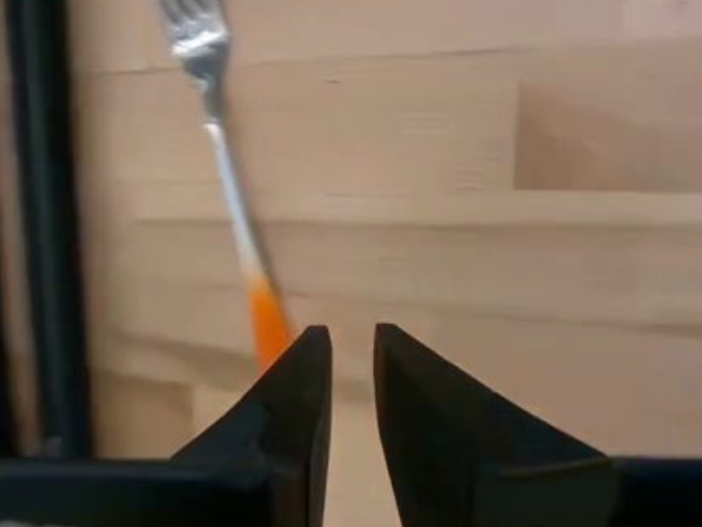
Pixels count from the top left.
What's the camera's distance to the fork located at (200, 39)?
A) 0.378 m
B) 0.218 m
B

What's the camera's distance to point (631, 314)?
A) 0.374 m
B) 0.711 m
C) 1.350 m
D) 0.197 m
D

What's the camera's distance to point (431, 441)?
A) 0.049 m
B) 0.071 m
B

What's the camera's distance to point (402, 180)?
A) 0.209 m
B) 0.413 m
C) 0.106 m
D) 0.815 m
A

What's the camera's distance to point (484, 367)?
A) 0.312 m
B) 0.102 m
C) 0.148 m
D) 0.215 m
D

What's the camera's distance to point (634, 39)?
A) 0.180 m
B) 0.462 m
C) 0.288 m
A

